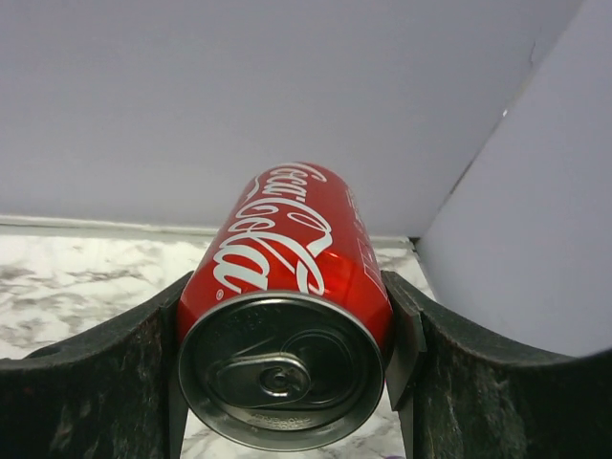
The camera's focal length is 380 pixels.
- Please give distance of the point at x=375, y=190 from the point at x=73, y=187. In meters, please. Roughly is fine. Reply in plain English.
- The actual distance between the point at x=375, y=190 and the point at x=73, y=187 is close to 0.51 meters.
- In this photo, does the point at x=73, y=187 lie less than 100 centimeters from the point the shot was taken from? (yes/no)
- Yes
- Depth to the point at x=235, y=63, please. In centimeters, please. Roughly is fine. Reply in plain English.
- The point at x=235, y=63 has a depth from the camera of 49 centimeters.
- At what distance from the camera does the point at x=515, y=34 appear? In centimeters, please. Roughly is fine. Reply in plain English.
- The point at x=515, y=34 has a depth from the camera of 54 centimeters.
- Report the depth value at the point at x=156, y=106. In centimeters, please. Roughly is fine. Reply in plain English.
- The distance from the camera to the point at x=156, y=106 is 51 centimeters.
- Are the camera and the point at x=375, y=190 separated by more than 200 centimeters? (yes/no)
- No
